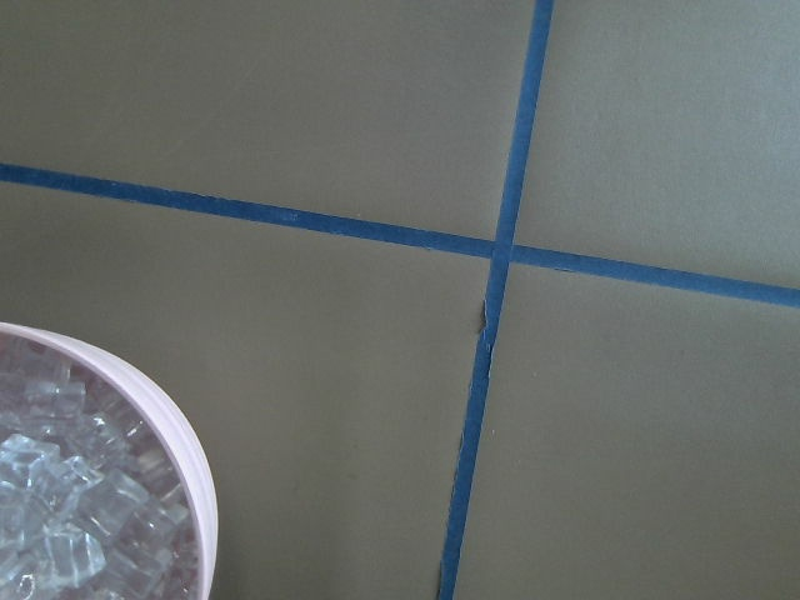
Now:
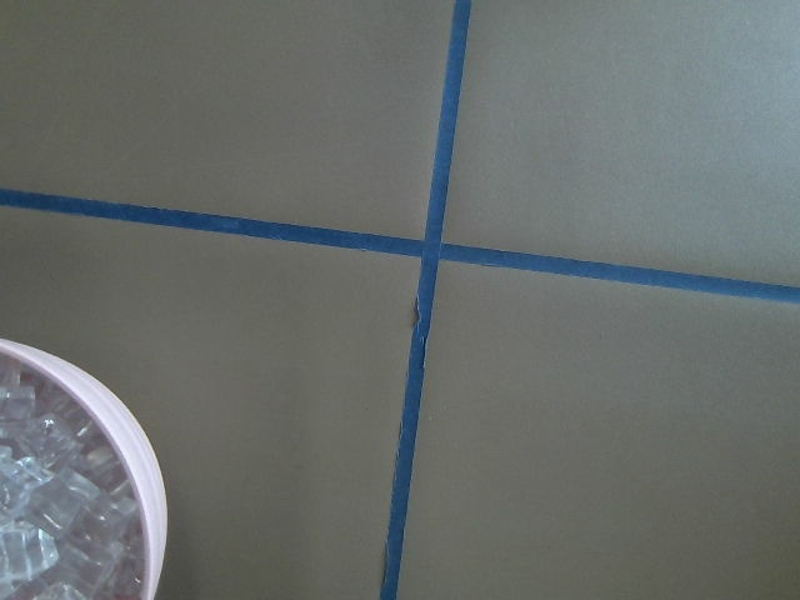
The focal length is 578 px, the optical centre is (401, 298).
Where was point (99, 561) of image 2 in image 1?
[147, 570]
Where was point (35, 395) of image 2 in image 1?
[85, 391]
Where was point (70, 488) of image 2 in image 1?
[119, 491]
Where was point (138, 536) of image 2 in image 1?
[187, 544]
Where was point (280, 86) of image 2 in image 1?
[347, 70]
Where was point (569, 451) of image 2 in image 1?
[642, 474]
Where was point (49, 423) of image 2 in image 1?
[99, 422]
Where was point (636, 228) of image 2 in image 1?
[728, 235]
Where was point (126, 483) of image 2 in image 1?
[178, 489]
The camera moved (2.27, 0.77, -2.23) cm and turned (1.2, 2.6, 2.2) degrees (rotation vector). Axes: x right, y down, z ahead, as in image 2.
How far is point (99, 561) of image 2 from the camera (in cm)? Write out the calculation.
In image 1: (147, 570)
Lens distortion: small
Corrected for the turn = (147, 570) rotated by (-1.2, -2.6, -2.2) degrees = (123, 601)
Disparity in y = 601 − 561 = 40 px
Pixels from centre = 601 − 298 = 303 px
Depth = (focal length × move down − pixels from centre × move ahead) ÷ disparity = (578 × 0.77 − 303 × (-2.23)) ÷ 40 = (445.06 − (-675.69)) ÷ 40 = 1120.75 ÷ 40 = 28.0 cm
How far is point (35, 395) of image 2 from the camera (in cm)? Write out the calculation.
In image 1: (85, 391)
Lens distortion: small
Corrected for the turn = (85, 391) rotated by (-1.2, -2.6, -2.2) degrees = (53, 419)
Disparity in y = 419 − 395 = 24 px
Pixels from centre = 419 − 298 = 121 px
Depth = (focal length × move down − pixels from centre × move ahead) ÷ disparity = (578 × 0.77 − 121 × (-2.23)) ÷ 24 = (445.06 − (-269.83)) ÷ 24 = 714.89 ÷ 24 = 29.8 cm
